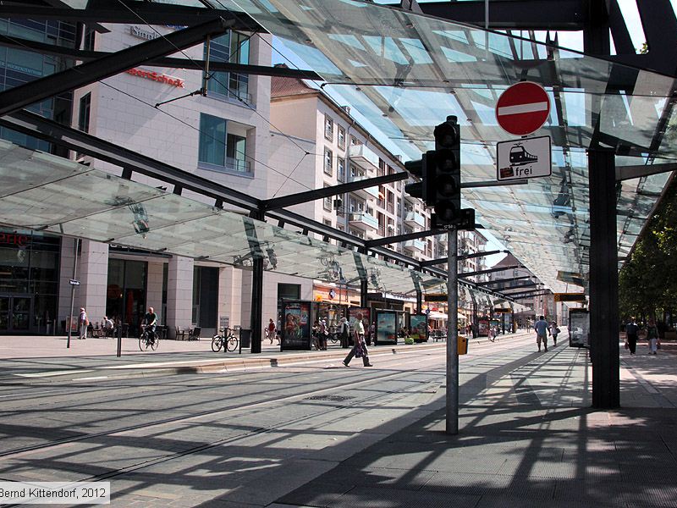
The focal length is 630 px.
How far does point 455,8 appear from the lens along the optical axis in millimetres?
9587

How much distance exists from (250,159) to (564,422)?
35.4 meters

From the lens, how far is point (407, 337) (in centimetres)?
4181

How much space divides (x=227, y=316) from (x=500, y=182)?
124 ft

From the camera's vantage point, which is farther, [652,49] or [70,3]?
[70,3]

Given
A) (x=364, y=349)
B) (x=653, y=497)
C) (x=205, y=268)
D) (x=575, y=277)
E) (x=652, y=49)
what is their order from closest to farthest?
(x=653, y=497), (x=652, y=49), (x=364, y=349), (x=575, y=277), (x=205, y=268)

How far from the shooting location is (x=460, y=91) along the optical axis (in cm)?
950

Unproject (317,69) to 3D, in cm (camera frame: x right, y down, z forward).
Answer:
(-35, -315, 1080)

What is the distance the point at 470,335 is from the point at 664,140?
61852mm

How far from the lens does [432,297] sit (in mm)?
43396

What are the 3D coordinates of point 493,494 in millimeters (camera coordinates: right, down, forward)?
(1300, 2008, 5273)

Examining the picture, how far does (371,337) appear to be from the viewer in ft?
120

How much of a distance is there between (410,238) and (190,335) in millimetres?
14729

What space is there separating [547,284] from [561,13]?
46.0 m

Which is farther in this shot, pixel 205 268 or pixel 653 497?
pixel 205 268

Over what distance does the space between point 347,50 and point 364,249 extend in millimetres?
24201

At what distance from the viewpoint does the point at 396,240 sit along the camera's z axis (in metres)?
33.0

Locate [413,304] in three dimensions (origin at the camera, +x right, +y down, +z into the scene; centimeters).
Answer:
(926, 623, 7812)

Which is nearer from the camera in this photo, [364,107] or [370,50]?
[370,50]

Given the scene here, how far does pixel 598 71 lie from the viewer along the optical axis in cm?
746

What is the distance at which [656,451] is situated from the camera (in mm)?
6740

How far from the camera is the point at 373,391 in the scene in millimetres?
13775

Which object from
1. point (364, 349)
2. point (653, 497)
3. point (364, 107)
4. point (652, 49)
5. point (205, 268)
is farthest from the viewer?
point (205, 268)
